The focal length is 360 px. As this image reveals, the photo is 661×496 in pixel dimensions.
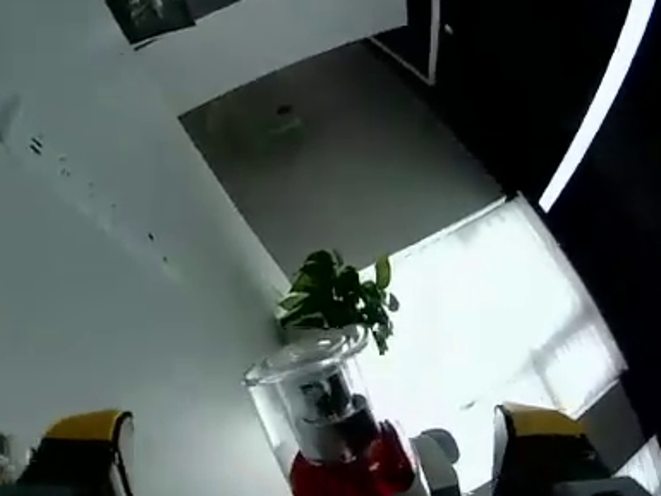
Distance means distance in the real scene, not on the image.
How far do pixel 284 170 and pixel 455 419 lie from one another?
2370 millimetres

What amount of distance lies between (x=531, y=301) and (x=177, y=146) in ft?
8.499

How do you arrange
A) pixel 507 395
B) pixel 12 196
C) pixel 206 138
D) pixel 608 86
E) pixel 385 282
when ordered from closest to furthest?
pixel 12 196
pixel 385 282
pixel 608 86
pixel 507 395
pixel 206 138

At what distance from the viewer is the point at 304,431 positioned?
3.49 inches

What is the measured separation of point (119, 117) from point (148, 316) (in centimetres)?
31.4

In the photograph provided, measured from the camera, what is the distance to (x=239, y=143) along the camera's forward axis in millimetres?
3184

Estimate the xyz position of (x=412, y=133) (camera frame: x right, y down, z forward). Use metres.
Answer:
(0.752, -1.038, 3.099)

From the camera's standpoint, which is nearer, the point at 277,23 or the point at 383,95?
the point at 277,23

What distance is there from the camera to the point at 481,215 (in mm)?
2757

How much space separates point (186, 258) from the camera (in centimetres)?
50.1

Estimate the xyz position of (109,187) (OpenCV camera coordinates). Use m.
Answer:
(-0.240, -0.065, 0.336)

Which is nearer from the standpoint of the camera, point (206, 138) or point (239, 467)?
point (239, 467)

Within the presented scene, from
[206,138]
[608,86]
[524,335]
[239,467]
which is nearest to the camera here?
[239,467]

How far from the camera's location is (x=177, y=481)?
8.44 inches

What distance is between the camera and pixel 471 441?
80.96 inches

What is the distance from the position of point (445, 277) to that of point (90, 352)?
2.612 metres

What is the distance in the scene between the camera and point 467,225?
9.038 feet

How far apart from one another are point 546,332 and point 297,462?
9.199ft

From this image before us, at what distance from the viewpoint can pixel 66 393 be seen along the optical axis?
158mm

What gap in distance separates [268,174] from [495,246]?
6.444 feet

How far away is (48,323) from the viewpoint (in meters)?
0.171

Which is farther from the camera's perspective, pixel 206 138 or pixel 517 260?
pixel 206 138

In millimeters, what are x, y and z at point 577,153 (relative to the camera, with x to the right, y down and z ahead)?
(1490, -559, 1743)
